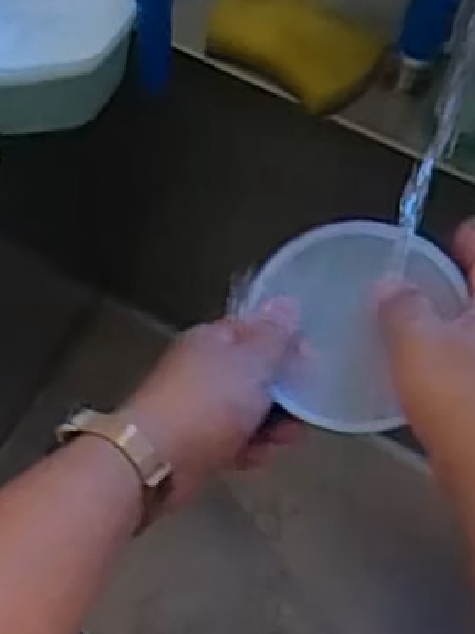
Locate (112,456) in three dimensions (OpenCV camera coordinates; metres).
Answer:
(-0.053, 0.059, 0.422)

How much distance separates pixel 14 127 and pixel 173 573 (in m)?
0.436

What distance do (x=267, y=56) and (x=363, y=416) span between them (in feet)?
0.827

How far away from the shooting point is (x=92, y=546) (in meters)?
0.389

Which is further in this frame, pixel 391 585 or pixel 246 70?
pixel 391 585

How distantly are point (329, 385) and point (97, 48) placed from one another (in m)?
0.237

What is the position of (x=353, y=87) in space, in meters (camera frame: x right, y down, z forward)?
(0.070, -0.141, 0.627)

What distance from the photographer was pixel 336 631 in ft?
2.870

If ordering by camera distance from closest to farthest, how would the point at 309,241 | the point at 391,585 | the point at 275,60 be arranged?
the point at 309,241 → the point at 275,60 → the point at 391,585

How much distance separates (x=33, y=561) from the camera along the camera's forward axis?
0.360 m

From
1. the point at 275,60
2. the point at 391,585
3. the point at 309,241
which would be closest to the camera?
the point at 309,241

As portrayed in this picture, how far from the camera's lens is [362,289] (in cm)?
51.3

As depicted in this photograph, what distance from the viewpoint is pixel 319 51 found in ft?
2.071

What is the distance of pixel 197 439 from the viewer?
450 mm

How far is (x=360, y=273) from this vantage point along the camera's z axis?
515 mm

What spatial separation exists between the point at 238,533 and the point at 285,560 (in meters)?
0.048

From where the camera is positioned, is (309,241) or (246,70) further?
(246,70)

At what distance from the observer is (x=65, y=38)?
0.576 m

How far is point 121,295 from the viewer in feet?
3.197

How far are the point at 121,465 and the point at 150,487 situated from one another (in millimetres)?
18

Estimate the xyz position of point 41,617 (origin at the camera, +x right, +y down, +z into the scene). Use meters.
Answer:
(-0.071, 0.109, 0.357)

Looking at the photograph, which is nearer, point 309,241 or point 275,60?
point 309,241

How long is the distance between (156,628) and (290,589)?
0.401ft
